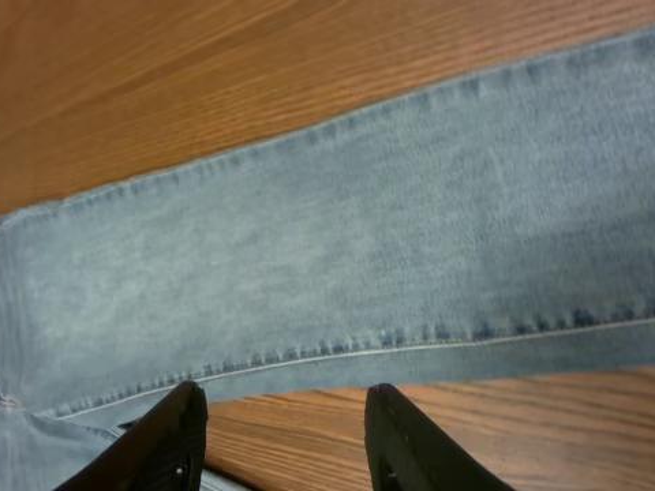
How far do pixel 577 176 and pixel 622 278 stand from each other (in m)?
0.05

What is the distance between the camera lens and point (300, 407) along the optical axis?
0.994ft

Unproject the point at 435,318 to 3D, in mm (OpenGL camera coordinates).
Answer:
(60, -41, -258)

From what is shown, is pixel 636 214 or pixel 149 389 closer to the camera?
pixel 636 214

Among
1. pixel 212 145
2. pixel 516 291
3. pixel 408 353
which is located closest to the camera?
pixel 516 291

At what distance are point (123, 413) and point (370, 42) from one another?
1.221 feet

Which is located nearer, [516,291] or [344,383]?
[516,291]

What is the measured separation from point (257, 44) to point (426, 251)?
0.608ft

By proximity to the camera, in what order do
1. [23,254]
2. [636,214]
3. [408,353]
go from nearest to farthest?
[636,214] < [408,353] < [23,254]

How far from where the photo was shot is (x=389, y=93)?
264mm

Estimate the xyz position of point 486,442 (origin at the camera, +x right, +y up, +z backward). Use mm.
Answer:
(85, -107, -249)

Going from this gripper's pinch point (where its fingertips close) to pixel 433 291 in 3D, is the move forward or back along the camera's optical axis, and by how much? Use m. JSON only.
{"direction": "forward", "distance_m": 0.163}

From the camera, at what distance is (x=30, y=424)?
472 millimetres

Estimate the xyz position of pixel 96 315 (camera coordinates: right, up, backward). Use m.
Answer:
(-0.222, -0.068, -0.405)

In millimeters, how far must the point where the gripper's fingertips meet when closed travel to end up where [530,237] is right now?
183

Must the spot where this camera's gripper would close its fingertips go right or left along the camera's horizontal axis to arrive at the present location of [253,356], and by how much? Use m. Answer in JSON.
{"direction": "left", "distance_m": 0.045}

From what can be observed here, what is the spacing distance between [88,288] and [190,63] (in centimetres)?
23.6

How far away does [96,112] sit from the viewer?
39.4cm

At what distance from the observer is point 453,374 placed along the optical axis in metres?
0.26

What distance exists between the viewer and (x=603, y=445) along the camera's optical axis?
0.22m

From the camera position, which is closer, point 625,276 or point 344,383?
point 625,276

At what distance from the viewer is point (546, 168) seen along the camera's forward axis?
23.0cm

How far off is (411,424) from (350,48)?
0.25 m

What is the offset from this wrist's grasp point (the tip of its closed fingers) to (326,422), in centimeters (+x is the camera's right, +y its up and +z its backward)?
(0.9, -8.2, -19.9)

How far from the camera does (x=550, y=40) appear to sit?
226 millimetres

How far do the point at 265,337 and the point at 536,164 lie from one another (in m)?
0.20

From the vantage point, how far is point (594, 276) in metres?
0.22
